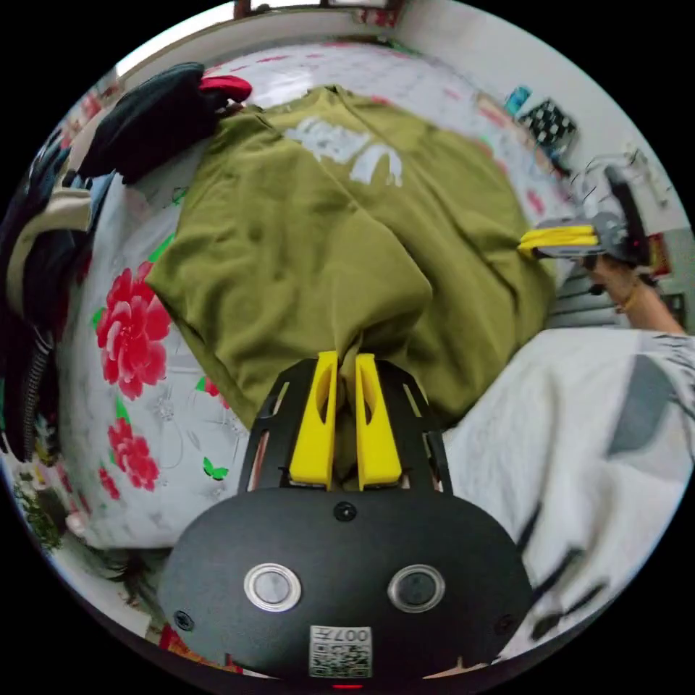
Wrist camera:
distance from camera to the point at 429,499? Measure in millimetres. A rough figure will do. 48 mm
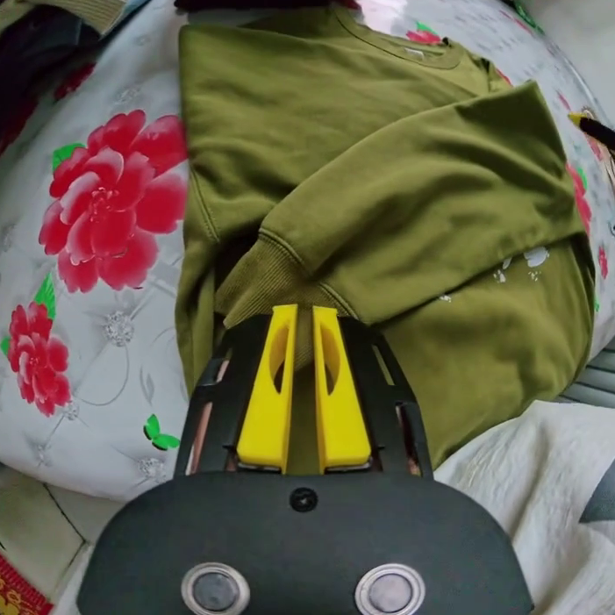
distance from camera to the point at 127,416? Measure in millimetres. A rough figure will do. 187 mm
